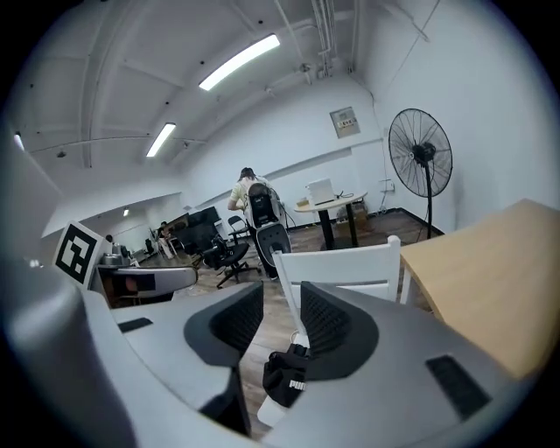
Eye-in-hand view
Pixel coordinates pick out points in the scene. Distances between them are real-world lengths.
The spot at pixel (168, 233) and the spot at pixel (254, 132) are 5.87m apart.
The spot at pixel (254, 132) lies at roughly 2.83m from the camera.
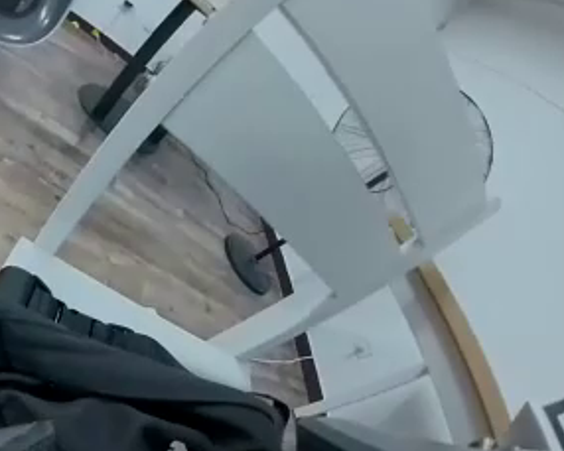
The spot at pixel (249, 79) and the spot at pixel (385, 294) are 1.66m apart.
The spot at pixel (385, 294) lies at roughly 1.70m from the camera.
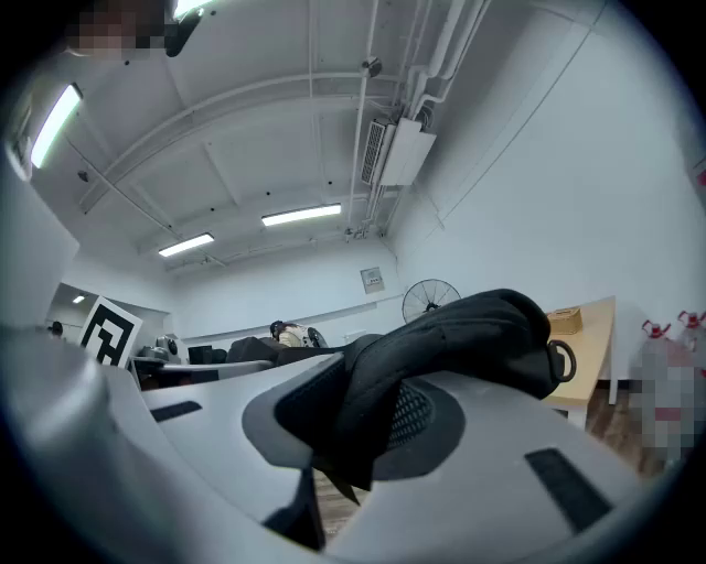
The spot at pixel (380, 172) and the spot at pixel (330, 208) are 0.93m apart.
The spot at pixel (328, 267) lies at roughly 3.90m from the camera.
